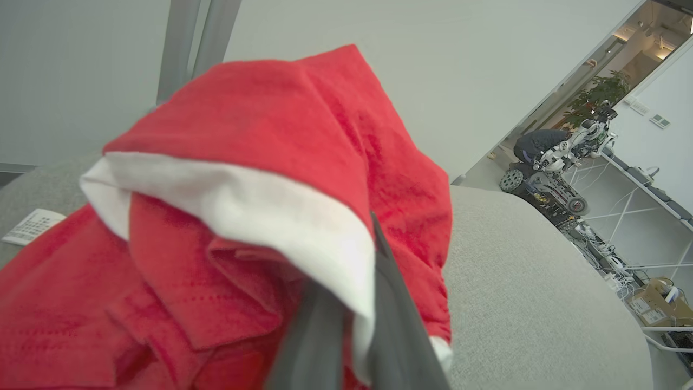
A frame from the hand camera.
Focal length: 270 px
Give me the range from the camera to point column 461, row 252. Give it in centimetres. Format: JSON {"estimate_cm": 31.5}
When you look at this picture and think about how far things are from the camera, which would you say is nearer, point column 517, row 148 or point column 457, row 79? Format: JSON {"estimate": "point column 457, row 79"}
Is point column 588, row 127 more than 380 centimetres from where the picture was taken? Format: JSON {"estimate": false}
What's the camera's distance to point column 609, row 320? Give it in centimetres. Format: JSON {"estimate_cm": 41.4}
